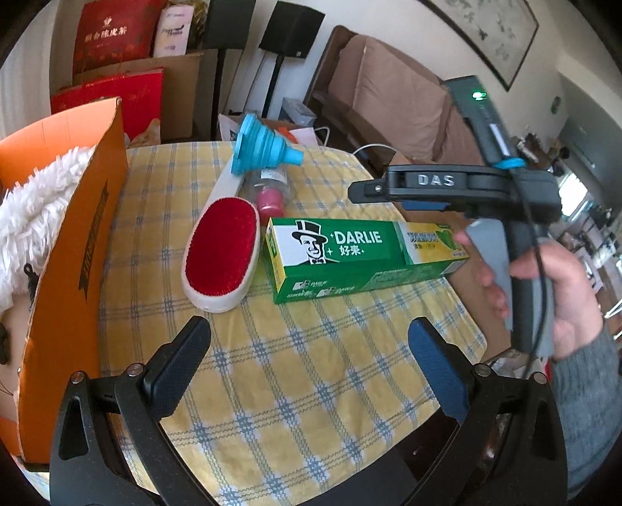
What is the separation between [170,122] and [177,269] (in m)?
0.601

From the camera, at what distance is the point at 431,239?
0.774 feet

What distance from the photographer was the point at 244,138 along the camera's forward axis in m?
0.196

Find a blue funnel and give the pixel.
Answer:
(264, 144)

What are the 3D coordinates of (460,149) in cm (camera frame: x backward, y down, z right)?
(-115.7, -61.7, 92.7)

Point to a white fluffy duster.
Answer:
(35, 206)

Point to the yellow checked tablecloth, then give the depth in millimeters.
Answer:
(303, 370), 155 millimeters

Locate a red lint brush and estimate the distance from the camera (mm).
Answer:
(222, 249), 170 mm

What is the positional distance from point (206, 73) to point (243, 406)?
3.187ft

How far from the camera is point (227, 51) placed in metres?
0.649

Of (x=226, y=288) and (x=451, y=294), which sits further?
(x=451, y=294)

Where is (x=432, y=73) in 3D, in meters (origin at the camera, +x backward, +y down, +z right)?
(-0.892, -0.942, 0.658)

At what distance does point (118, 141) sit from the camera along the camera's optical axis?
15.8 cm

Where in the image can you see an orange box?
(74, 249)

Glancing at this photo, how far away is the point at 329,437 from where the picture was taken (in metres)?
0.125

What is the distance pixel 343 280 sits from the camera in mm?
181

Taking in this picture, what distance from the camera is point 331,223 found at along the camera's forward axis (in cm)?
19.9

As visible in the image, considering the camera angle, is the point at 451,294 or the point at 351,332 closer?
the point at 351,332

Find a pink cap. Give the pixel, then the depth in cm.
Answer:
(270,195), 22.4 cm

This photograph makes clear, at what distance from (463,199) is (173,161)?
0.307 metres

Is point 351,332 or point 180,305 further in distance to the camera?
point 351,332

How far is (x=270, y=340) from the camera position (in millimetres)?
163

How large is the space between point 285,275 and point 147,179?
208 millimetres
